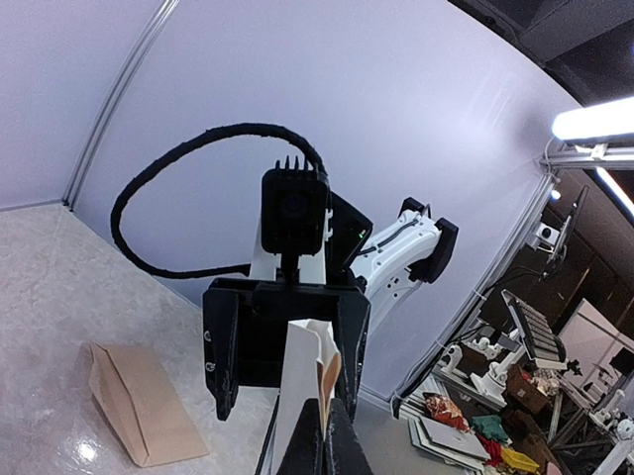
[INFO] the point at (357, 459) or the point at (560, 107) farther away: point at (560, 107)
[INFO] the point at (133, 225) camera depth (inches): 31.9
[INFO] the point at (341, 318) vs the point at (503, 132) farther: point at (503, 132)
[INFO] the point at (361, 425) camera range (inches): 26.7
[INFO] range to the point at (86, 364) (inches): 16.3
